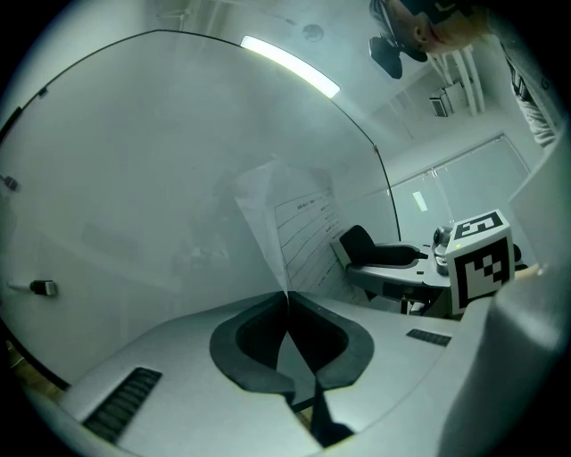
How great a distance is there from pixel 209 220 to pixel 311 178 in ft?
0.50

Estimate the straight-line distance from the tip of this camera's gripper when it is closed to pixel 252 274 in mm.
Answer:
43

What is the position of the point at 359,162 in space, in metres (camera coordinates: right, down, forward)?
(0.235, -0.209, 0.368)

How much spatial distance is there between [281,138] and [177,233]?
0.20 metres

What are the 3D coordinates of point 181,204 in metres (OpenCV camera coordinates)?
(-0.097, -0.022, 0.107)

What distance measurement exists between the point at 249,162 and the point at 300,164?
82 millimetres

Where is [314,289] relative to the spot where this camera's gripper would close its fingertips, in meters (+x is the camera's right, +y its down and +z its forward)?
(0.027, 0.021, 0.043)

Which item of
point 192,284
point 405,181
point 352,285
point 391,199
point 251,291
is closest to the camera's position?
point 192,284

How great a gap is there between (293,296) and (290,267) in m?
0.05

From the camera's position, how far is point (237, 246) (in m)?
0.12

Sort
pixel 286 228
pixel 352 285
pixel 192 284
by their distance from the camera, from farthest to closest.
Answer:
pixel 352 285, pixel 286 228, pixel 192 284

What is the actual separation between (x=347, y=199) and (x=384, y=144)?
221.6cm

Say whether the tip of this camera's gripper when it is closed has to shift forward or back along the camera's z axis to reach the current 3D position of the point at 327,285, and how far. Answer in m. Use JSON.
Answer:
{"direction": "forward", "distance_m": 0.054}

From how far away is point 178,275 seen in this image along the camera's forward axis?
9.3cm

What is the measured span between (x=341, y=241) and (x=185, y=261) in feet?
0.59

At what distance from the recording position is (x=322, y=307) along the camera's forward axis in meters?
0.07

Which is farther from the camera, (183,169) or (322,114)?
(322,114)

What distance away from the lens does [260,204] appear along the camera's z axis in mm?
145

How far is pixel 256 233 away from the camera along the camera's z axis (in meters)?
0.14

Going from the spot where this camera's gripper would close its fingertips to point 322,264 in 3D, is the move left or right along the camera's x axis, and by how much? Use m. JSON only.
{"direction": "right", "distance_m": 0.040}

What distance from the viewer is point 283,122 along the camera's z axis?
0.21 metres

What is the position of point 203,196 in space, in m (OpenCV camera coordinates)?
(-0.080, -0.031, 0.119)

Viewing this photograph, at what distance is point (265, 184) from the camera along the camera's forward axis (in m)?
0.15

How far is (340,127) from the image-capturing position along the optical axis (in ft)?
1.23

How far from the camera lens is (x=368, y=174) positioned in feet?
1.25

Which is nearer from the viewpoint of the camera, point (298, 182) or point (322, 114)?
point (298, 182)
